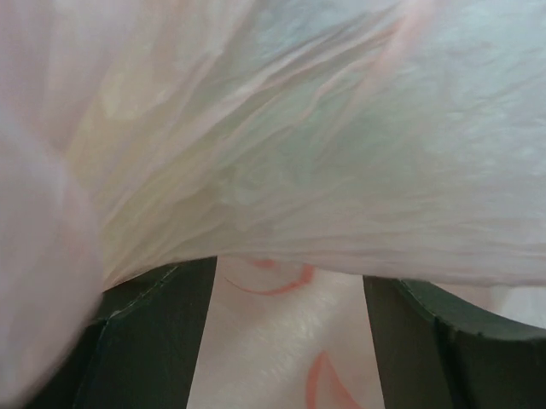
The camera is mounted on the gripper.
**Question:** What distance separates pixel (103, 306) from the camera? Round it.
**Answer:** 9 cm

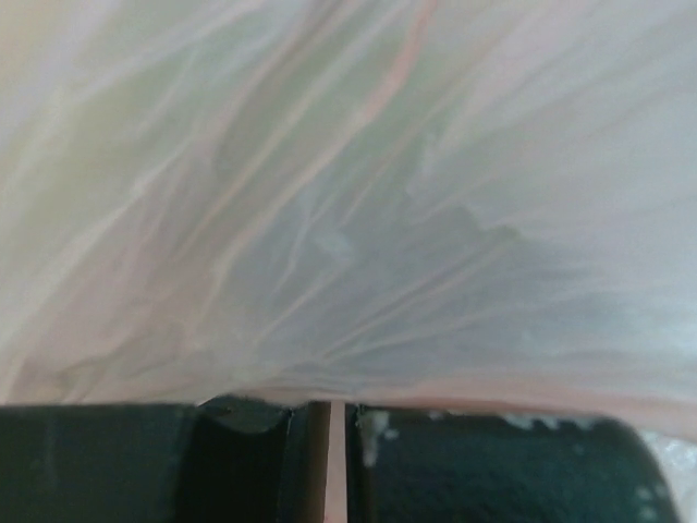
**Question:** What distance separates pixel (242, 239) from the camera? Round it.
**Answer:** 15 cm

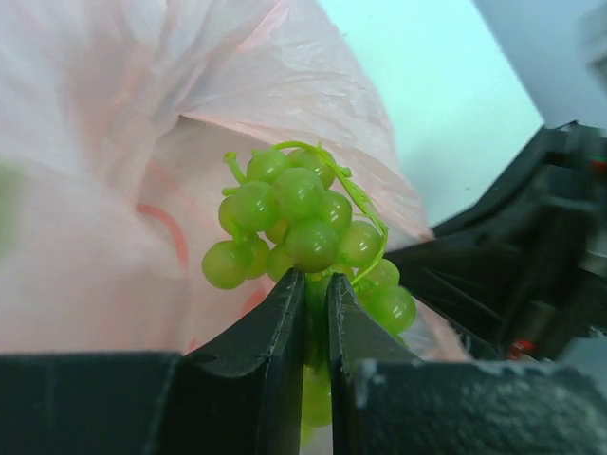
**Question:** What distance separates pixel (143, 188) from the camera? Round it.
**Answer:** 31 cm

